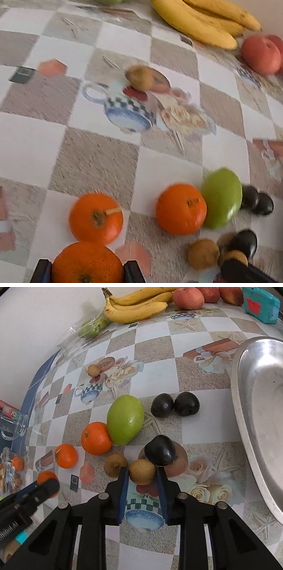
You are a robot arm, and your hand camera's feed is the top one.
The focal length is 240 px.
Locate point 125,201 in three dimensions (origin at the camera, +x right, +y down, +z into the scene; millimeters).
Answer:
(-13, 47, 185)

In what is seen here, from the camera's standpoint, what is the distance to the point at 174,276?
0.166 m

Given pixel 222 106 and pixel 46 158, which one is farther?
pixel 222 106

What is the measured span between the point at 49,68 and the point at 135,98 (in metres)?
0.093

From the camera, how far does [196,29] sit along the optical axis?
0.346 m

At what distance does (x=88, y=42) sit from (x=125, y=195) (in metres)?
0.193

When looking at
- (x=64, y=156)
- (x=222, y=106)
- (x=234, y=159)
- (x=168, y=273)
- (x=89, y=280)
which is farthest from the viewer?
(x=222, y=106)

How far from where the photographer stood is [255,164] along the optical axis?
26.5 cm

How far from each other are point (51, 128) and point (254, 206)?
201 millimetres

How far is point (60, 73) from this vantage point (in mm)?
233

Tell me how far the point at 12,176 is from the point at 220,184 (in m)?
0.166

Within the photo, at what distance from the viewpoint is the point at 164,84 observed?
27.4 centimetres

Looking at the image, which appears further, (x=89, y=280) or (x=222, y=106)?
(x=222, y=106)

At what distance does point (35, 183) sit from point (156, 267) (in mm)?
113

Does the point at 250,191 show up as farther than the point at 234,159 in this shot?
No

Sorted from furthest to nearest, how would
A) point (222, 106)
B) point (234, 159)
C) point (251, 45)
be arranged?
point (251, 45) > point (222, 106) > point (234, 159)

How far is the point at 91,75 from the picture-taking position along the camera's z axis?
0.801 feet

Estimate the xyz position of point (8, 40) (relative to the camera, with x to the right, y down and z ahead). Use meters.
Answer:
(-0.144, -0.131, 0.239)

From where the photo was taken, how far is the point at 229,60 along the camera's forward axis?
14.44 inches

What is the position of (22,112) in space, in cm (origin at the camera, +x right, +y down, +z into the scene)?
(-10.4, -3.0, 19.6)

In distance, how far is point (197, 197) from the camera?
0.564ft

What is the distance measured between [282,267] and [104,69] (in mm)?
293

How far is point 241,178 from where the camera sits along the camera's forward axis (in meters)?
0.245
